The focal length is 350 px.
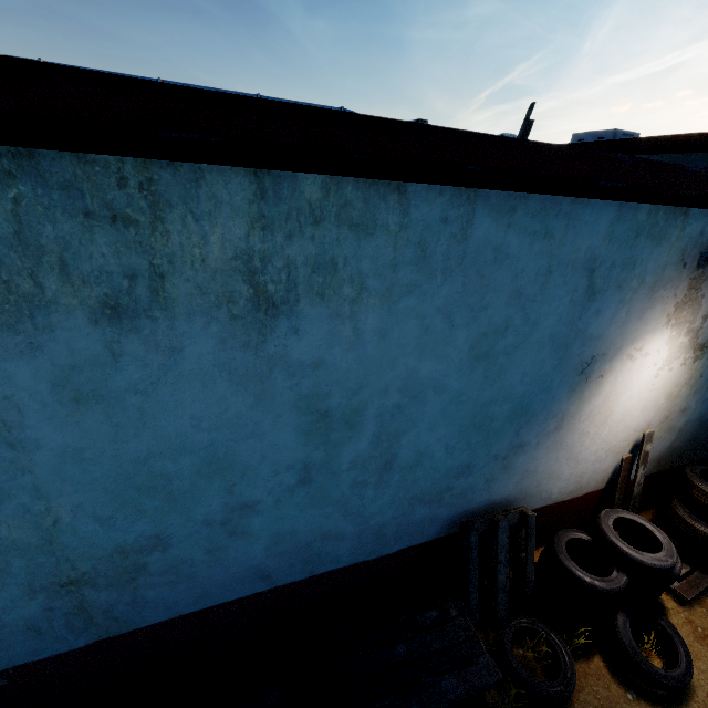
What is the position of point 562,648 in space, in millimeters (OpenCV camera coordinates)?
(1948, 2754, 3307)

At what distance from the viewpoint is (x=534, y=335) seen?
2779 mm

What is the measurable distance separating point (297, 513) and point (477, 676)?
2.01 m

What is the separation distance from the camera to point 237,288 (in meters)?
1.85

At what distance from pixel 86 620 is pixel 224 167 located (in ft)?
10.2

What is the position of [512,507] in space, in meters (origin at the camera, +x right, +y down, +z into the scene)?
(1.71, 1.65, 3.80)

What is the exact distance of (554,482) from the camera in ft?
12.8

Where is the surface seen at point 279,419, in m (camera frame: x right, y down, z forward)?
(-0.48, 0.43, 2.30)

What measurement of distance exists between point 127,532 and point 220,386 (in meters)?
1.19

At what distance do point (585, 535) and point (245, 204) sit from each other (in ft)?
14.9

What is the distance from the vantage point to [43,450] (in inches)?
73.7

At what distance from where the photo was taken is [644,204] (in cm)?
258

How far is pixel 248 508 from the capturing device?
2.53 m

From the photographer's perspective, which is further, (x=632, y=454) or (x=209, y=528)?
(x=632, y=454)

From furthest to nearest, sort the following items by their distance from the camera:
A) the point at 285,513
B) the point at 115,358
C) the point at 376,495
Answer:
the point at 376,495, the point at 285,513, the point at 115,358

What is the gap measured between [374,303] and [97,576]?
8.37ft

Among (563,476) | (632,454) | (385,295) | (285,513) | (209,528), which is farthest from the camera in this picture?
(632,454)

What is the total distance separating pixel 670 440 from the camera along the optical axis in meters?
4.43

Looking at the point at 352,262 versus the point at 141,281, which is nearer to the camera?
the point at 141,281

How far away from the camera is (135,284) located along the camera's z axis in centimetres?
169

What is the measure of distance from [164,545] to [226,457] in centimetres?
81

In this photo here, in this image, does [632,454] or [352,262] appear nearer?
[352,262]

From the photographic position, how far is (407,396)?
2.59 metres
